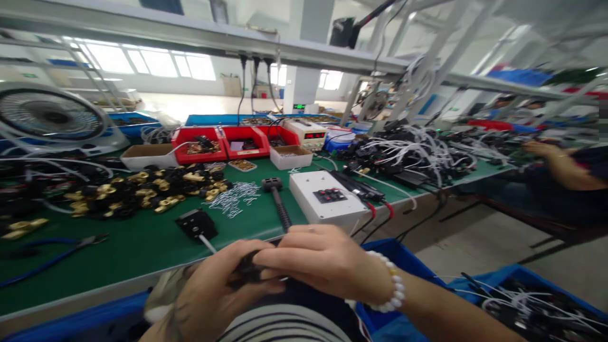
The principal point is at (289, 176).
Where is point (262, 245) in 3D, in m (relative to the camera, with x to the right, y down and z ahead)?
(-0.028, 0.095, 0.155)

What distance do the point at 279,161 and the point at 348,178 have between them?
25.8 centimetres

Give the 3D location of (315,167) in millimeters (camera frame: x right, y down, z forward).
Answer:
(103, -51, 602)

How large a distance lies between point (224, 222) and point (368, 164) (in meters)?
0.580

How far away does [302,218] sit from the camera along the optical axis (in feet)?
1.357

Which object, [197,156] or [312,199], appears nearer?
[312,199]

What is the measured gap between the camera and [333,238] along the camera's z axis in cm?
13.8

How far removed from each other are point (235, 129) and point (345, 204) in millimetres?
681

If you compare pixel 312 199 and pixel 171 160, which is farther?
pixel 171 160

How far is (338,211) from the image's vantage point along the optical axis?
31.8 cm

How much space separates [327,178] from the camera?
42.9 centimetres

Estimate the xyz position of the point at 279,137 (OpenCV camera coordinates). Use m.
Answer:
(-0.050, -0.266, 0.769)

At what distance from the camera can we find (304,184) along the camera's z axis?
15.74 inches

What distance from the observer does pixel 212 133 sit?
0.702 meters

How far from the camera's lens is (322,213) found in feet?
1.024

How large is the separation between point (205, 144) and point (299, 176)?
1.484 feet

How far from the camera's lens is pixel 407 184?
1.777ft

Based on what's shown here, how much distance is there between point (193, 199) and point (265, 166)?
0.973 ft

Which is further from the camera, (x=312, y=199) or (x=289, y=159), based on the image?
(x=289, y=159)

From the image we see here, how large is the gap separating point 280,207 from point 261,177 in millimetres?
197

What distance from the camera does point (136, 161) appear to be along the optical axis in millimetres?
467
